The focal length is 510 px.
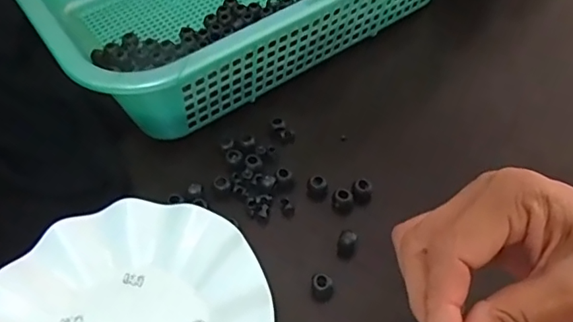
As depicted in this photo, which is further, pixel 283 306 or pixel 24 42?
pixel 24 42

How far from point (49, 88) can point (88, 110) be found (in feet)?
0.104

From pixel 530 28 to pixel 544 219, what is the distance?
35.2 cm

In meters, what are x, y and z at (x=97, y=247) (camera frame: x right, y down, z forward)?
(-0.133, 0.061, 0.361)

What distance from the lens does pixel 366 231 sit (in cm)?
38.4

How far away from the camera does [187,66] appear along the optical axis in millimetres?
339

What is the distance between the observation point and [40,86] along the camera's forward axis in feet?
1.267

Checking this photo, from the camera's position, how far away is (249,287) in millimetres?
335

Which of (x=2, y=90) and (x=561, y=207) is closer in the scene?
(x=561, y=207)

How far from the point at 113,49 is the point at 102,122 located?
104mm

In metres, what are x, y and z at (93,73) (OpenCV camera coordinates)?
(-0.127, -0.057, 0.338)

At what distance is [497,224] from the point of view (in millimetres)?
212

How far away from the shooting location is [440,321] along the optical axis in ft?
0.686

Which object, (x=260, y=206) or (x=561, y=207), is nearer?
(x=561, y=207)

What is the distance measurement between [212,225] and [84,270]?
3.65 inches

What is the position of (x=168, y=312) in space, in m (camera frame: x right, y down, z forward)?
(-0.078, 0.100, 0.340)

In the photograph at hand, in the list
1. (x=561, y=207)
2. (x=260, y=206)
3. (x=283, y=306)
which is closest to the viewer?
(x=561, y=207)

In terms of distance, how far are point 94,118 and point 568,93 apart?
397 mm

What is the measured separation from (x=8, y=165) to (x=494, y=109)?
1.291 ft

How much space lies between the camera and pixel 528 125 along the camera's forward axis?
1.451 ft

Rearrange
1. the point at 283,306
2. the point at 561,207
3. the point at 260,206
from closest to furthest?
the point at 561,207 → the point at 283,306 → the point at 260,206

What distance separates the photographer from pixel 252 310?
1.070 feet

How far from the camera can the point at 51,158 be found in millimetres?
379
